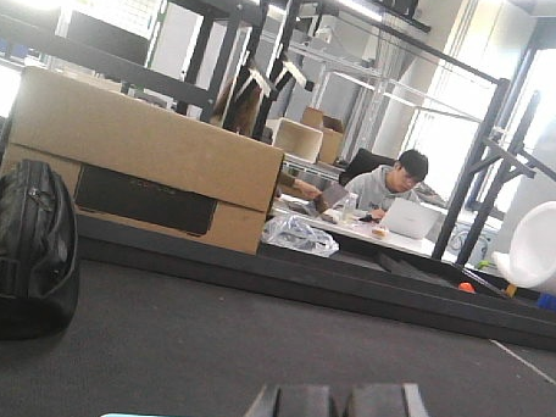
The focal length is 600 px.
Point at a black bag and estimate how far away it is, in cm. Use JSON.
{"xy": [16, 279], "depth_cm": 71.7}
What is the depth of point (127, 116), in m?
1.09
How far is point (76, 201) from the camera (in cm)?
109.8
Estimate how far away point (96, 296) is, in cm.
94.2
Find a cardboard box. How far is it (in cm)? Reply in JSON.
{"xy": [154, 160], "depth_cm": 111.3}
